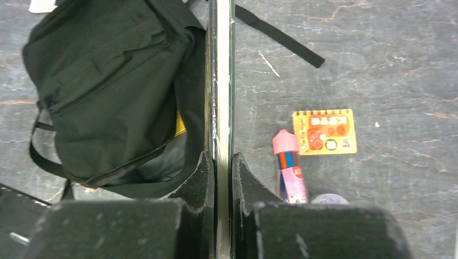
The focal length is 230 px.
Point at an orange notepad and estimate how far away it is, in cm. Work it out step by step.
Position in the image: (324, 131)
Opposite edges: (323, 110), (325, 154)
Apparent size = √((325 - 323)² + (154 - 110)²) = 44 px
True size ≈ 8.0 cm
Depth = focal length · true size / apparent size = 230 · 8.0 / 44 = 41.8 cm
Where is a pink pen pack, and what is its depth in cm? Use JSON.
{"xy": [289, 167], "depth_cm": 37.2}
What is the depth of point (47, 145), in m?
0.454
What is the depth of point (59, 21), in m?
0.425
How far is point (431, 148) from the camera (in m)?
0.407
